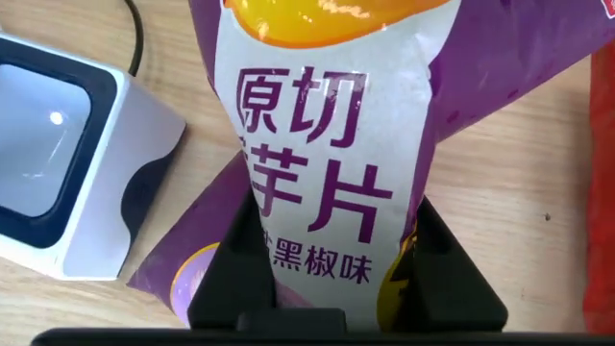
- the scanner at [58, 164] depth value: 154 millimeters
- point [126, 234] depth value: 191 millimeters
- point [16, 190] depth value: 155 millimeters
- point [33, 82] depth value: 160 millimeters
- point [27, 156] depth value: 157 millimeters
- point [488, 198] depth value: 209 millimeters
